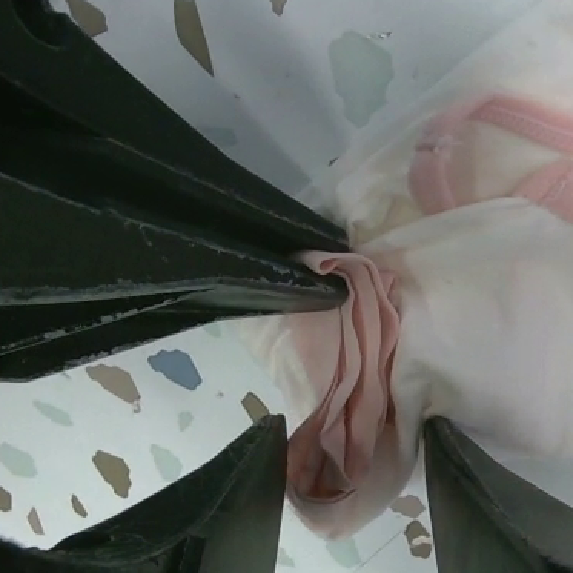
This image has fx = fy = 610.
Could you tell me how far to the left or right the pale pink underwear at pixel (x=334, y=446) is from the fingers?
=> 0.004 m left
